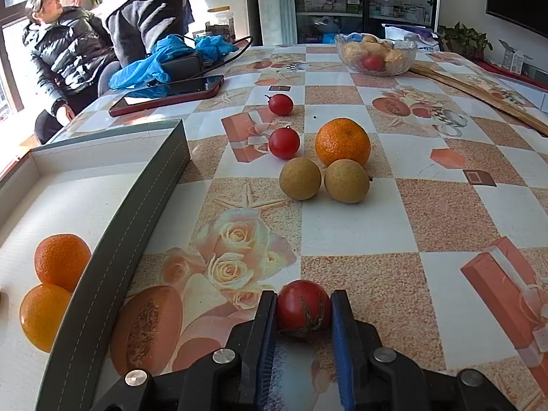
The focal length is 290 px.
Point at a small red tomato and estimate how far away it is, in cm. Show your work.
Position in the image: (303, 309)
Edge pixels: (303, 279), (303, 336)
Size in the image = 336 - 279 = 57 px
True size ≈ 2.2 cm
Distance = focal length × true size / size in the image = 290 × 2.2 / 57 = 11.2 cm
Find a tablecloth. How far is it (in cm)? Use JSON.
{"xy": [447, 207], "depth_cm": 17.2}
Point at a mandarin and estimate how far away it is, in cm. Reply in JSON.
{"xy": [342, 141], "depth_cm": 17.6}
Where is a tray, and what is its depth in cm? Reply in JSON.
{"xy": [139, 207], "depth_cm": 14.3}
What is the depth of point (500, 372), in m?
0.097
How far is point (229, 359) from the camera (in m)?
0.074
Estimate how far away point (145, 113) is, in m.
0.306
